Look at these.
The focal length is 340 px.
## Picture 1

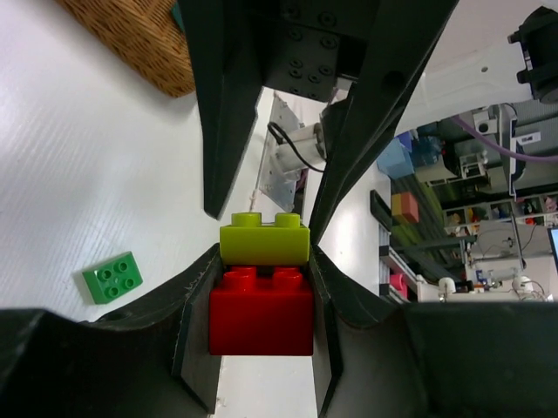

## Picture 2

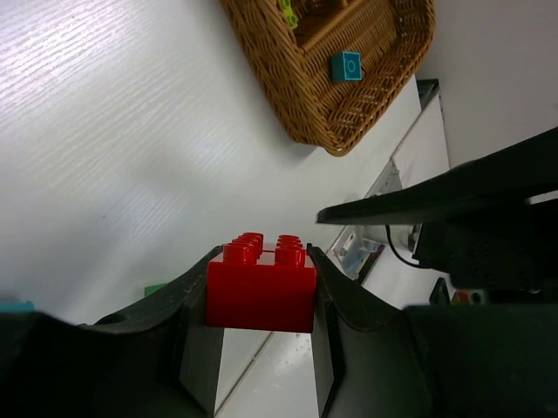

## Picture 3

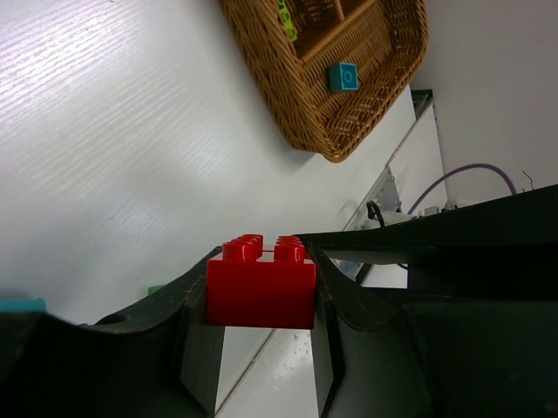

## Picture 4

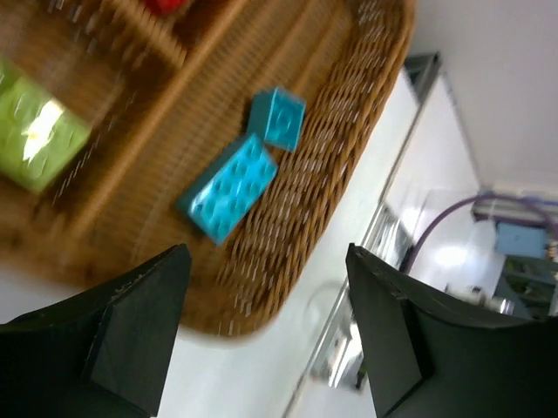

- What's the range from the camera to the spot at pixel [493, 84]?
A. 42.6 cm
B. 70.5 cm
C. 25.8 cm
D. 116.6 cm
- A
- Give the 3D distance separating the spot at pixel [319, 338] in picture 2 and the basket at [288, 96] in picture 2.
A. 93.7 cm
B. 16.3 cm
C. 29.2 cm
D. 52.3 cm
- C
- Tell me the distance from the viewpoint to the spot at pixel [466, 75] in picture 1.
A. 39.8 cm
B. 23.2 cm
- A
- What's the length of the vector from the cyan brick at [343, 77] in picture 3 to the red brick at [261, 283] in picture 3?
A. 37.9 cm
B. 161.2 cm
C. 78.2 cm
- A
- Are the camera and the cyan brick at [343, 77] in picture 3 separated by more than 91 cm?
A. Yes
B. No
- B
